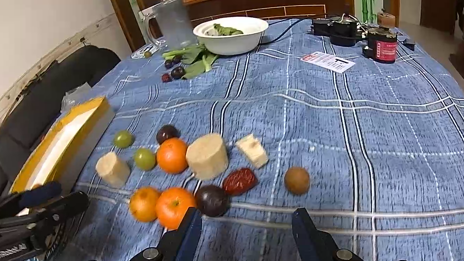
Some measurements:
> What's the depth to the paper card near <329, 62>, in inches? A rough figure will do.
I'd estimate 12 inches.
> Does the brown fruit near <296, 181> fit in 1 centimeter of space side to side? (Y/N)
N.
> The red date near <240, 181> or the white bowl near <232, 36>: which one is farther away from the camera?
That's the white bowl.
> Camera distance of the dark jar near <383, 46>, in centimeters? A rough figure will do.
Close to 28 centimeters.
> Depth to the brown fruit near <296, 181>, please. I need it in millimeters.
163 millimeters or so.
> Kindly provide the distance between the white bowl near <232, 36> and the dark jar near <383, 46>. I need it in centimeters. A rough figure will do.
Estimated: 27 centimeters.
